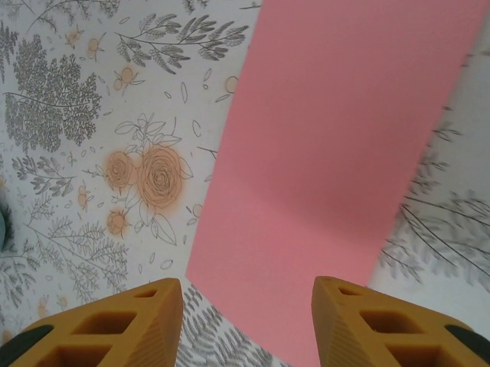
(1) What planar move lines the claw up with the pink paper near x=346, y=83, no forward motion?
Solution: right: 4.5 cm, then up: 5.2 cm
(2) Forward gap along the gripper's axis between gripper tips and the pink paper near x=346, y=83?
Solution: about 7.5 cm
